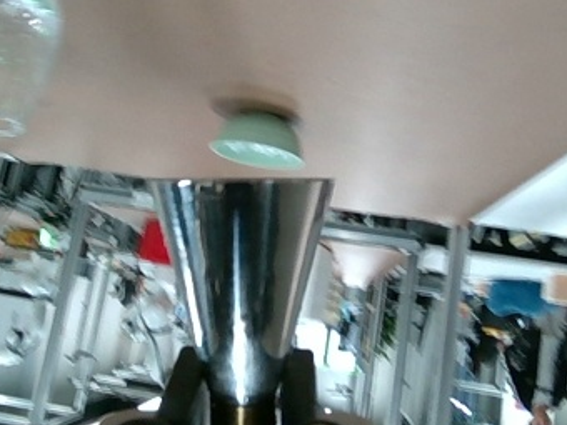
**Question:** The spot at (204, 14) is how far from the camera? Tell me briefly.
**Answer:** Approximately 24.5 in.

**Question:** quick q: the spot at (409, 114) under 20 in from the cam? (Y/N)
**Answer:** N

**Question:** How far does the camera sit from the spot at (232, 25)? Tell me briefly.
**Answer:** Estimated at 25.4 in.

**Question:** What's the camera's distance to the spot at (542, 144)? Tell me briefly.
**Answer:** Maybe 33.8 in.

**Question:** Now determine: the spot at (432, 125) or the spot at (496, 72), which is farther from the camera? Answer in a sentence.
**Answer:** The spot at (432, 125) sits farther back.

**Question:** I'd like the distance from the camera to the spot at (270, 327). Answer in a sentence.
**Answer:** Its depth is about 5.3 in.

**Question:** How far would I have to move to get from the spot at (432, 125) to the spot at (409, 114) in a straight line? Tell me briefly.
**Answer:** About 2.0 in.

